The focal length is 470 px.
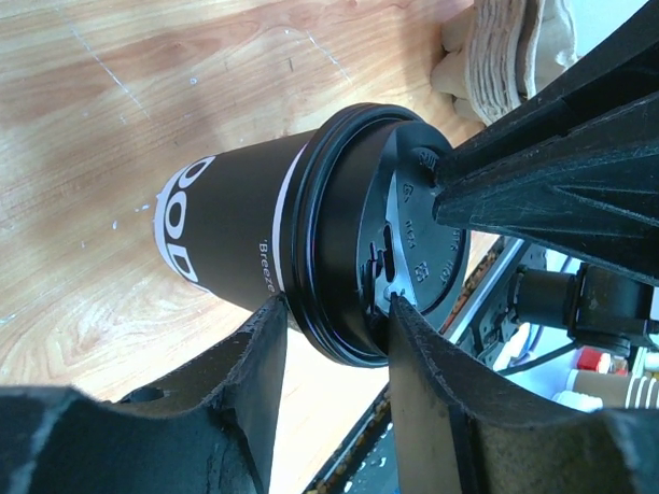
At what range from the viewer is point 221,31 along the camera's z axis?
0.226 m

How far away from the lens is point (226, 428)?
65 millimetres

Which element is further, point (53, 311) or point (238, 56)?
point (238, 56)

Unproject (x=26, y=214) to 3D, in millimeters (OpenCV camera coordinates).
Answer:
(-112, -12, 173)

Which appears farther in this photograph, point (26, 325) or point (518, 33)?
point (518, 33)

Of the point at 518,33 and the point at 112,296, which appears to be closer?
the point at 112,296

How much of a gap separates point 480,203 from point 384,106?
0.143ft

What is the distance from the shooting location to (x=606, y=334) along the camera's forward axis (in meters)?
0.432

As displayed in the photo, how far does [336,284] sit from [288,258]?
0.016 m

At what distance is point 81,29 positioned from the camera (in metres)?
0.181

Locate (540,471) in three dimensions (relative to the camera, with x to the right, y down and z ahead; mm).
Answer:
(20, 22, 44)

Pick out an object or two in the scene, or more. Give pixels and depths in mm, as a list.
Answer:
- black lid [350, 235]: 126 mm
- black cup [221, 225]: 164 mm

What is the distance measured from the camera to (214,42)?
224 mm

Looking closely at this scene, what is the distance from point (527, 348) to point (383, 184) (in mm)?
532

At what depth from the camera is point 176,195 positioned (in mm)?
196

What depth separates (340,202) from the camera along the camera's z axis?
12.9cm

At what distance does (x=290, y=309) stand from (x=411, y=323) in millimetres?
38

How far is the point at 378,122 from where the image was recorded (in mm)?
148
